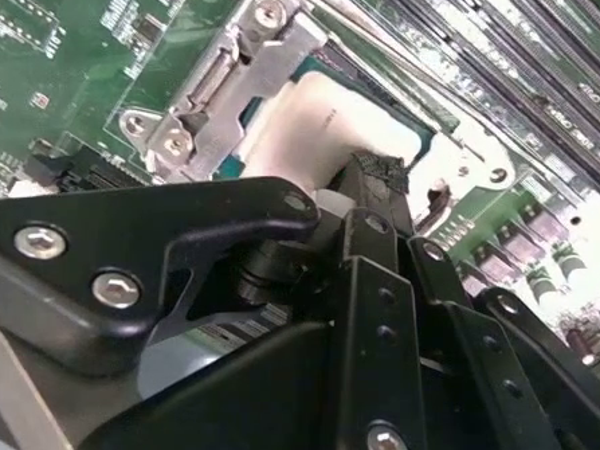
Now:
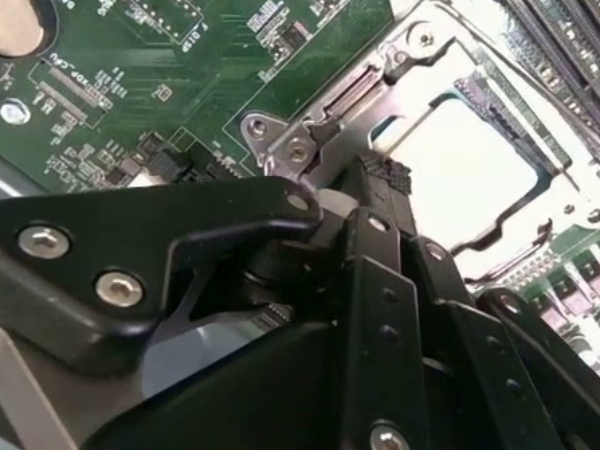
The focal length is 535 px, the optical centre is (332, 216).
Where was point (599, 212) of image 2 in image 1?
[502, 172]
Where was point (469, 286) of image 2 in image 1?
hidden
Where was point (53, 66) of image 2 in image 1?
out of view
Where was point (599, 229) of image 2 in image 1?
[506, 188]
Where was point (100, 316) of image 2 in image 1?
on the gripper
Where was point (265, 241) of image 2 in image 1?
on the gripper
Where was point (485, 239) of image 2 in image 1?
hidden
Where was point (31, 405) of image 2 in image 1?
on the gripper
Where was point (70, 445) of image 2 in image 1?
on the gripper
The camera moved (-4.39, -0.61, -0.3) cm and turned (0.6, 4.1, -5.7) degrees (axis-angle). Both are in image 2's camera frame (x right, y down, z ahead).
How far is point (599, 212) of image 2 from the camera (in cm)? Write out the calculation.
In image 1: (502, 172)
Lens distortion: small
With the camera's turn undone = (502, 172) rotated by (-0.6, -4.1, 5.7) degrees = (464, 193)
Parallax in x = 464 - 599 = -135 px
Pixels from centre = 464 - 332 = 132 px
Depth = (focal length * move right - pixels from centre * move ahead) / parallax = (535 * (-4.39) - 132 * (-0.3)) / (-135) = (-2348.65 - (-39.6)) / (-135) = -2309.05 / (-135) = 17.1 cm
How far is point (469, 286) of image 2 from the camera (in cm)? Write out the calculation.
In image 1: hidden, so can't triangulate
Depth by eye ≈ 17.4 cm
